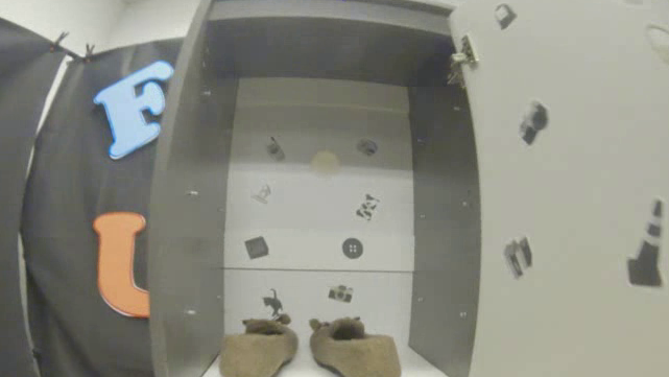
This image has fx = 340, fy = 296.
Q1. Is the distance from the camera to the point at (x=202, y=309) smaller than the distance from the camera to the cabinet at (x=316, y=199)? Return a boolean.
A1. True

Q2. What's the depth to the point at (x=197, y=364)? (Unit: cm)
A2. 35.9 centimetres.

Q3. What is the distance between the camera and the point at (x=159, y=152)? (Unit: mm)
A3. 335 millimetres.

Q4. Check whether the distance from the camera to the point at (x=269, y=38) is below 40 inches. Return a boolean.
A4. True

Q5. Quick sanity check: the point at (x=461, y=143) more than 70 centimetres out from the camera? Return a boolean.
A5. False

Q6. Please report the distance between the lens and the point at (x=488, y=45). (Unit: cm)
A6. 34.8 centimetres.

